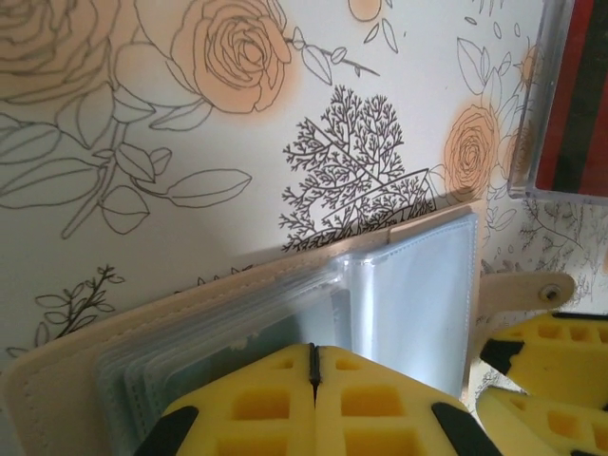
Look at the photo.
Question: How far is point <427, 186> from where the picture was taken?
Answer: Somewhere near 0.135 metres.

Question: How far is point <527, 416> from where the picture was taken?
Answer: Somewhere near 0.139 metres.

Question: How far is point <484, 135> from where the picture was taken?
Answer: Somewhere near 0.151 metres.

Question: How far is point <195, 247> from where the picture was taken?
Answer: Somewhere near 0.086 metres.

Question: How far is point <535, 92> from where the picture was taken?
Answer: Somewhere near 0.168 metres.

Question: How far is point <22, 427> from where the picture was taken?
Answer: Somewhere near 0.071 metres.

